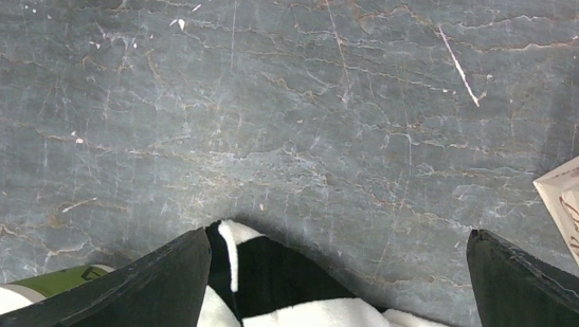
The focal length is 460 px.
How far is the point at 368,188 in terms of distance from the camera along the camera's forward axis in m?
0.36

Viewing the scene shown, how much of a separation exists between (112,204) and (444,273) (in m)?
0.28

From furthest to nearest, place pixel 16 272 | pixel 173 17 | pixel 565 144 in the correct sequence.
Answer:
pixel 16 272, pixel 173 17, pixel 565 144

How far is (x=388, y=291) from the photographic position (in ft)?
1.17

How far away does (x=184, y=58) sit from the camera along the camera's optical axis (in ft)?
1.25

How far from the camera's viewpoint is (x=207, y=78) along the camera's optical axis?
37.9 cm

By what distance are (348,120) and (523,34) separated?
147 mm

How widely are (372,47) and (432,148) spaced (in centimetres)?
9.1

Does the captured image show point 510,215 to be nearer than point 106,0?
Yes

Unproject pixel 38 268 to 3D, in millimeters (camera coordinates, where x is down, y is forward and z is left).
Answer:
(91, 413, 213)

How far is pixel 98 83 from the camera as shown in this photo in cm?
39.7

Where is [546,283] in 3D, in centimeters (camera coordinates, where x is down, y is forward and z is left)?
(2.5, 8.9, -5.4)

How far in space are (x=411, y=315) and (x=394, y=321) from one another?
14 mm

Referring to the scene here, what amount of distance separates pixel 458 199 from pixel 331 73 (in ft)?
0.46

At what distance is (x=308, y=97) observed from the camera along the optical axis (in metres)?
0.36

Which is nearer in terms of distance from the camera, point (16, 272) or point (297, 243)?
point (297, 243)

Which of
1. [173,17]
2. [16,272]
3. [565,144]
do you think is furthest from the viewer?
[16,272]

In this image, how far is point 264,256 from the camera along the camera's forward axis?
34.0 cm

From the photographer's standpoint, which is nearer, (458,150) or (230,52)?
(458,150)

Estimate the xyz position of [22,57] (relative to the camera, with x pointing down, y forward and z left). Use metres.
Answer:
(-0.087, 0.409, 0.218)

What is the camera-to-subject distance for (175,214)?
1.273ft

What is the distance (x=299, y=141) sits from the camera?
36.6 cm

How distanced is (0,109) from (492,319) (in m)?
0.43
